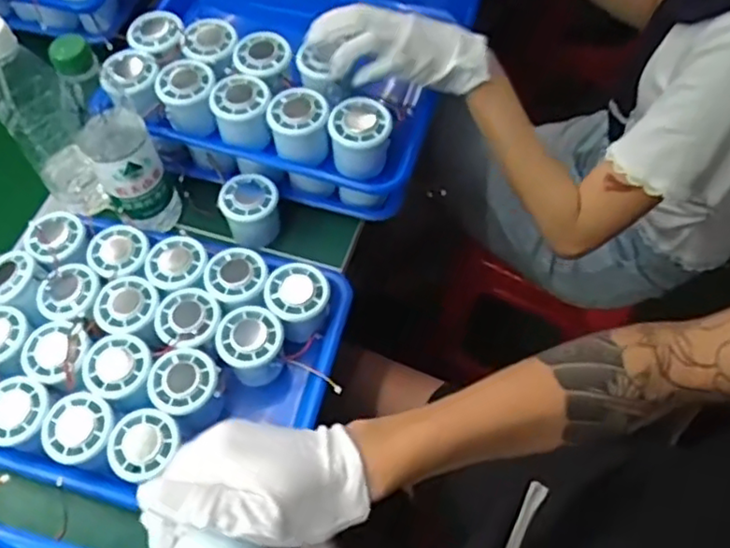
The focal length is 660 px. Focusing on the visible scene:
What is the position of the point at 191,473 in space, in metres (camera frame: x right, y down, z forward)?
(-0.089, 0.102, 0.329)

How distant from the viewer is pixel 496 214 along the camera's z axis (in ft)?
3.018

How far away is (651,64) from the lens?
693 mm

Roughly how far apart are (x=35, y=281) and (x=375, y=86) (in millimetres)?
359

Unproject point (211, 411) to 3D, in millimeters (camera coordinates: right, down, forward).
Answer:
(-135, 121, 570)

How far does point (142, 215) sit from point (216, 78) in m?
0.152

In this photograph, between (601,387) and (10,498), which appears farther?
(10,498)

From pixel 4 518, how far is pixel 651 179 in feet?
2.067

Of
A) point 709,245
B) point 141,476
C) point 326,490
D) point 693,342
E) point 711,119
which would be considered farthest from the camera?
point 709,245

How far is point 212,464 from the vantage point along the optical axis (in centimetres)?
33.0

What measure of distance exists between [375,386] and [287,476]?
399mm

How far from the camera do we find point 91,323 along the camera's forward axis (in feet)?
1.866

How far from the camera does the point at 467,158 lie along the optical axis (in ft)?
2.726

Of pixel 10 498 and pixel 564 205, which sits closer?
pixel 10 498

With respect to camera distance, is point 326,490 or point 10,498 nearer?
point 326,490

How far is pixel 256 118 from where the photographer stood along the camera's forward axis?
607 mm

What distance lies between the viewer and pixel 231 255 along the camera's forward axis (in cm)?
60.0

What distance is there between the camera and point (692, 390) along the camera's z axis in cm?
42.1

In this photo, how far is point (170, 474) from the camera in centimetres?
33.2

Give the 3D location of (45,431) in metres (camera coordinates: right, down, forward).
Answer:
(-0.258, 0.127, 0.514)

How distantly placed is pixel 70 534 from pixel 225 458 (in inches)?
11.61

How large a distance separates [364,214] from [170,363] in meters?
0.243

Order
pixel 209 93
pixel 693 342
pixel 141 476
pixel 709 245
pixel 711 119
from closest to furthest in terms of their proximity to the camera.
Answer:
pixel 693 342, pixel 141 476, pixel 711 119, pixel 209 93, pixel 709 245
